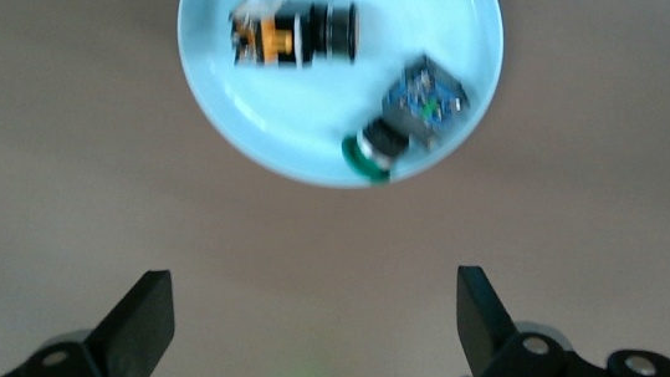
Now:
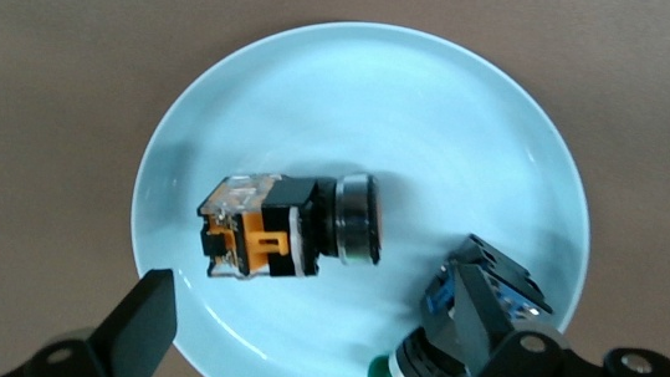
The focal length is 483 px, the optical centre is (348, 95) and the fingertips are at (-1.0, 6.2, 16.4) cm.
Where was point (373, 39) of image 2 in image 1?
out of view
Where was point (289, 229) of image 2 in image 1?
[293, 33]
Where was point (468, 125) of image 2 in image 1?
out of view
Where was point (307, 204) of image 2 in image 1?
[306, 18]
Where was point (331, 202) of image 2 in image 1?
[323, 19]
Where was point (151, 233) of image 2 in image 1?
[190, 32]
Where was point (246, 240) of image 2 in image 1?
[263, 41]
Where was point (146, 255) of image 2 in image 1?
[187, 47]
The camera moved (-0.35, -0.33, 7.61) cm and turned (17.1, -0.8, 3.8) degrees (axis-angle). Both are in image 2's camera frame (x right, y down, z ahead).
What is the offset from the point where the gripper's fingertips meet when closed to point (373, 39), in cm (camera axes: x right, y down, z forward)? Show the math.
In image 1: out of view, so can't triangulate
Depth ≈ 18.5 cm
Right of the camera = (x − centre x) × depth / focal length = (373 − 348) × 18.5 / 483 = 1.0 cm
Down from the camera = (y − centre y) × depth / focal length = (39 − 95) × 18.5 / 483 = -2.1 cm
Offset = (right, down, depth) − fingertips = (1.0, -2.1, 18.5) − (-1.0, 6.2, 16.4) = (2.0, -8.3, 2.1) cm
Between the fingers? no
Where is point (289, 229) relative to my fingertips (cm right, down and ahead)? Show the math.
In image 1: (293, 33)
Lens distortion: small
With the camera's turn undone = (293, 33) rotated by (-17.1, 0.8, -3.8) degrees = (300, 182)
Disparity in y = 182 − 229 = -47 px
Pixels from centre = 182 − 95 = 87 px
Depth = (focal length × move down − pixels from centre × move ahead) / disparity = (483 × (-0.33) − 87 × 7.61) / (-47) = (-159.39 − 662.07) / (-47) = -821.46 / (-47) = 17.5 cm
Right of the camera = (x − centre x) × depth / focal length = (289 − 348) × 17.5 / 483 = -2.1 cm
Down from the camera = (y − centre y) × depth / focal length = (229 − 95) × 17.5 / 483 = 4.9 cm
Offset = (right, down, depth) − fingertips = (-2.1, 4.9, 17.5) − (-1.0, 6.2, 16.4) = (-1.1, -1.3, 1.1) cm
Between the fingers? maybe
